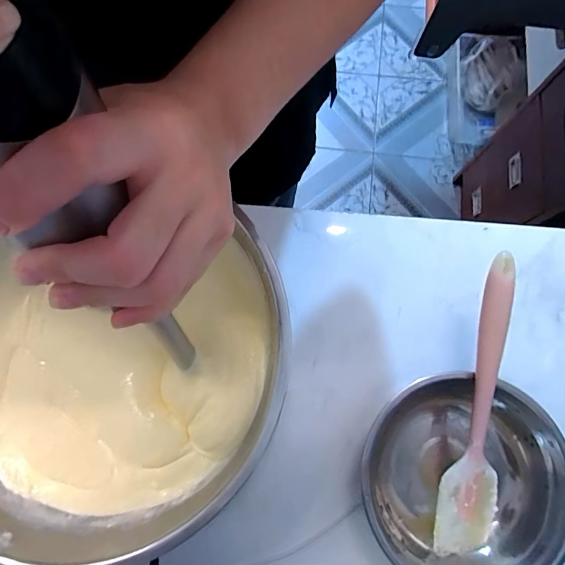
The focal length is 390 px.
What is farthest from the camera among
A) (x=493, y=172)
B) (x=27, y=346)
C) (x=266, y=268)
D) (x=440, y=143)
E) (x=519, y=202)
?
(x=440, y=143)

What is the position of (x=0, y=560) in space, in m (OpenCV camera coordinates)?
(-0.189, 0.186, 0.257)

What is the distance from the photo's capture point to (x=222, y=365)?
321 mm

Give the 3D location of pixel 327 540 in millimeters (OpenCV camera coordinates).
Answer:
(44, 251, 377)

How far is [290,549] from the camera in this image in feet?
1.238

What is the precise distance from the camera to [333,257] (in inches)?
17.33

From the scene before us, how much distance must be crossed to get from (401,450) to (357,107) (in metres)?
1.217

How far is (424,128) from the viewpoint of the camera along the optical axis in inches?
50.21

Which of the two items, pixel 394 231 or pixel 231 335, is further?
pixel 394 231

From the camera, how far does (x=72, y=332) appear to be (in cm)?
34.6

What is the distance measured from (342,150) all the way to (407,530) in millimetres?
1184

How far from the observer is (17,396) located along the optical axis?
0.332 meters

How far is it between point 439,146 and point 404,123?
0.456 feet

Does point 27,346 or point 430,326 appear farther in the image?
point 430,326

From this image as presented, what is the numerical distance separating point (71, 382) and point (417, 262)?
1.213 ft

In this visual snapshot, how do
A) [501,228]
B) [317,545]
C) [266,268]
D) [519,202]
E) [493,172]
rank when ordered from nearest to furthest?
[266,268] < [317,545] < [501,228] < [519,202] < [493,172]

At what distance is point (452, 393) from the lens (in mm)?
367

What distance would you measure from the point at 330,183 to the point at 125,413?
1.118m

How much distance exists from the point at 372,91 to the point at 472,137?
365mm

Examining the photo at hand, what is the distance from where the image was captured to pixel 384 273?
435 millimetres

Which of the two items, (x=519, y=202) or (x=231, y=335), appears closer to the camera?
(x=231, y=335)

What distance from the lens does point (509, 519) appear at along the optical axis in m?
0.350

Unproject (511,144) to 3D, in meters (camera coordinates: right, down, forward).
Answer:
(0.531, -0.320, 0.905)
